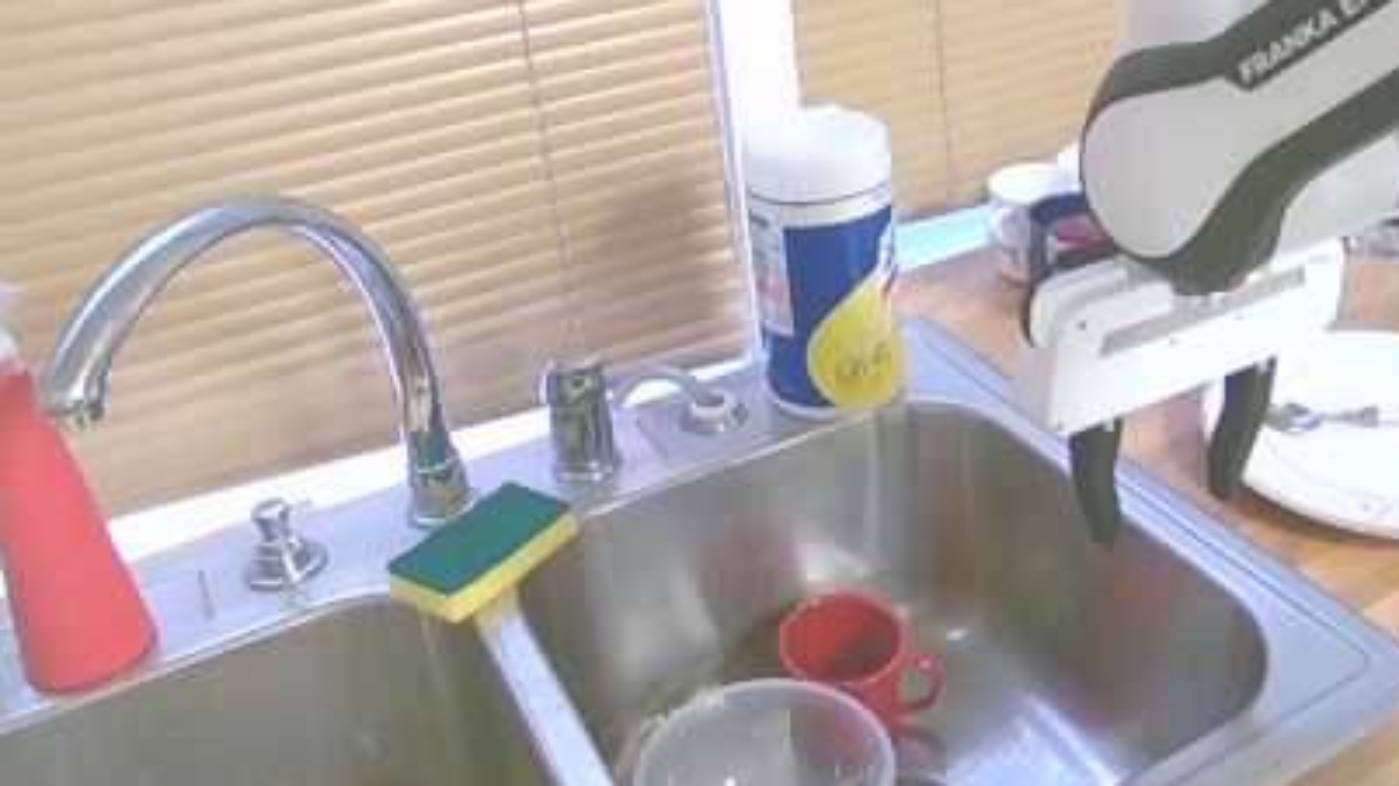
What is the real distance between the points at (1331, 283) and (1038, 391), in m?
0.186
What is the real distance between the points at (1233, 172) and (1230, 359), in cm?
25.2
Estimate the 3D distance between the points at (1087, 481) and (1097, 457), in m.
0.030
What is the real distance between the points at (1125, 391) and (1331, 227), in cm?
18.2
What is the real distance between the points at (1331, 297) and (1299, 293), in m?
0.024
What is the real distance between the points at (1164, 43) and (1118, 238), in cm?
12.0
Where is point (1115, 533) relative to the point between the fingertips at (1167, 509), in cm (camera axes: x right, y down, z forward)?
-3.5, 0.6, -3.3
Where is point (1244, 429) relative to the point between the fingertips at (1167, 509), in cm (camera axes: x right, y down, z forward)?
4.1, -4.7, -1.0
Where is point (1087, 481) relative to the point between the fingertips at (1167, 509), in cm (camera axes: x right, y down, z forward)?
-5.1, -2.3, -3.4
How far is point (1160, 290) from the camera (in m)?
0.688
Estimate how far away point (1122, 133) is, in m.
0.541
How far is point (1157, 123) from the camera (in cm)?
52.7
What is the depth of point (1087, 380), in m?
0.686
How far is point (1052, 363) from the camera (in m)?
0.672
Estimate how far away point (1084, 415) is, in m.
0.694
